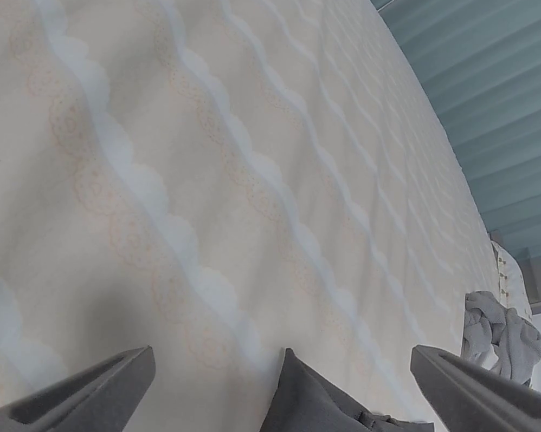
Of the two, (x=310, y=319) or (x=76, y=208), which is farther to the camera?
(x=310, y=319)

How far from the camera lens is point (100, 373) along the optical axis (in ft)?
0.21

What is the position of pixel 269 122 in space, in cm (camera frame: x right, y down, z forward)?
(-0.1, -6.6, 19.3)

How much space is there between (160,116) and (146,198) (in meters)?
0.05

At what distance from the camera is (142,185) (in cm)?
12.0

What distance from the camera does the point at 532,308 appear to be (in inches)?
41.22

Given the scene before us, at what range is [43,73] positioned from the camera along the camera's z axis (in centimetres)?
9.7

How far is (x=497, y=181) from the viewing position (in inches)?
47.08

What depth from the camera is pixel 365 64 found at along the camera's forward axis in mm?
427

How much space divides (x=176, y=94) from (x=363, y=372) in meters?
0.22

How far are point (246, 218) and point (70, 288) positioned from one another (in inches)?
3.68

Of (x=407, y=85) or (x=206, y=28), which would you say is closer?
(x=206, y=28)

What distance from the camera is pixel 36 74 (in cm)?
9.5

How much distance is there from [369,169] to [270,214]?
16.5 cm

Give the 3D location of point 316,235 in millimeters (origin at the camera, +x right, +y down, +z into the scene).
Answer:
(32, 14, 192)

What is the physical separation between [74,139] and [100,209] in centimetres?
3.3

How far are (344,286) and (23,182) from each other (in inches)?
7.74

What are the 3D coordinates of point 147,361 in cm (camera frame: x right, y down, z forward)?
(-4.2, 5.0, 8.5)

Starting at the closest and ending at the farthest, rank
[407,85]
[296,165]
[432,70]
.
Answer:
[296,165]
[407,85]
[432,70]

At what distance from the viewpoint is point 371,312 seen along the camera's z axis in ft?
0.70

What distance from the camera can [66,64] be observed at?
0.344 ft

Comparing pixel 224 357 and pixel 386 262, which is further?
pixel 386 262

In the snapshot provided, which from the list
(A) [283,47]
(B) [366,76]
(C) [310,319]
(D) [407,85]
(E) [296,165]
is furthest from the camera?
(D) [407,85]
